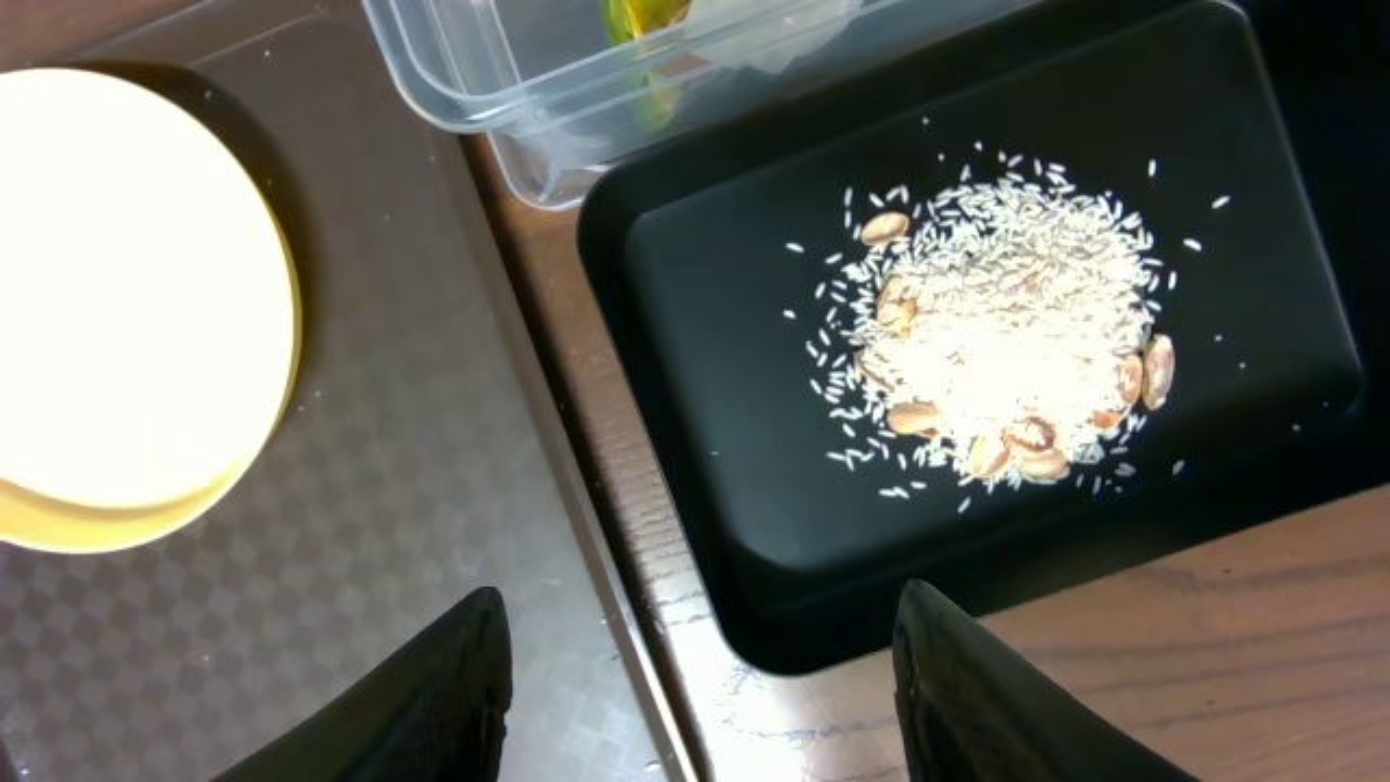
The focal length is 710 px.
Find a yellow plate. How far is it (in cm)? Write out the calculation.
Pixel: (146, 272)
Edges: (149, 92), (149, 539)
Apparent size = 539 − 92 = 447 px
Actual size ≈ 17.5 cm
Distance = focal length × actual size / apparent size = 710 × 17.5 / 447 = 27.8 cm
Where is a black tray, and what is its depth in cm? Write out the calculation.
Pixel: (1097, 85)
Edges: (659, 451), (1307, 207)
Apparent size = √((1307 − 659)² + (451 − 207)²) = 692 px
Actual size ≈ 26.1 cm
Distance = focal length × actual size / apparent size = 710 × 26.1 / 692 = 26.8 cm
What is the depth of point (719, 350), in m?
0.277
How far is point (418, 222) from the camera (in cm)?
28.0
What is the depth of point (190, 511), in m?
0.281
